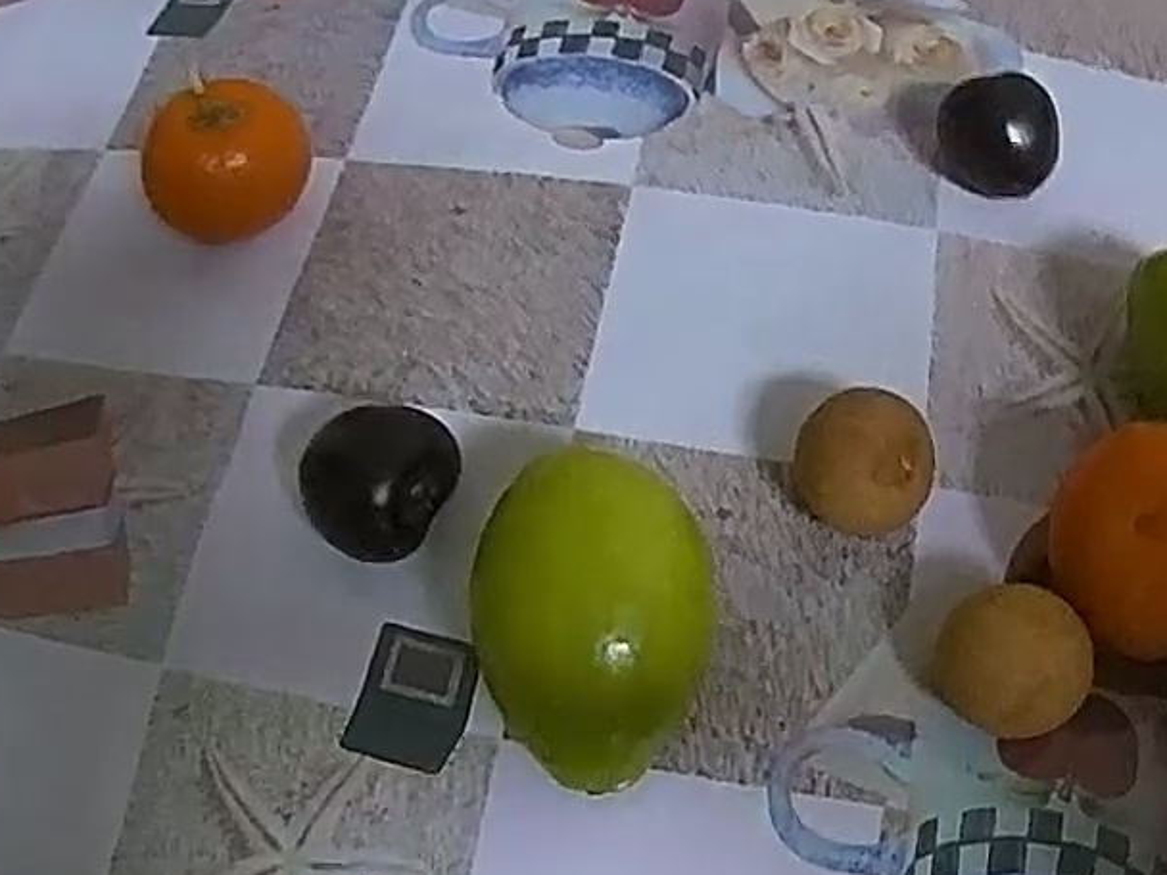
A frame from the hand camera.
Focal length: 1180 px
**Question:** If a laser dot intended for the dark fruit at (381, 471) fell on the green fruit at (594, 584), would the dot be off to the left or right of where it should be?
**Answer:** right

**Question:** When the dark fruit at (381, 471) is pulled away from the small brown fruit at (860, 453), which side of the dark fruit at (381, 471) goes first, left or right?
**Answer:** left

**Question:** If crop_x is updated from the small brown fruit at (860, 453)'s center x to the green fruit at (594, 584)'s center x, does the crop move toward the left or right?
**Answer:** left

